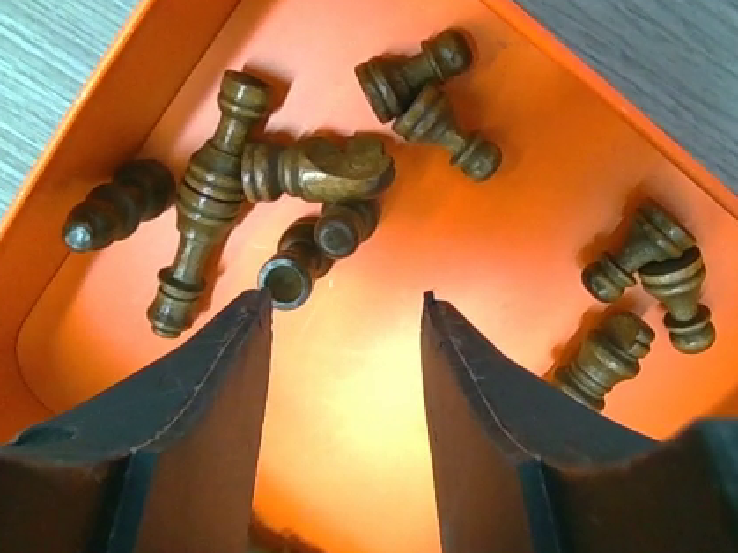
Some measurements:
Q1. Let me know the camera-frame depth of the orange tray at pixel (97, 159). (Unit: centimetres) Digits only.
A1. 16.2

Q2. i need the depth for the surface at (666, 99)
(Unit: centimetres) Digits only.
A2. 17.1

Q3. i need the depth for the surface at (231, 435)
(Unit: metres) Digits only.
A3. 0.105

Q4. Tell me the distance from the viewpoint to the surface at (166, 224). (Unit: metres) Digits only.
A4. 0.198

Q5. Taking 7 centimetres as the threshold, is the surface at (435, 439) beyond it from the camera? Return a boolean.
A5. true

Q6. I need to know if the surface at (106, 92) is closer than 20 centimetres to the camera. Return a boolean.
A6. true

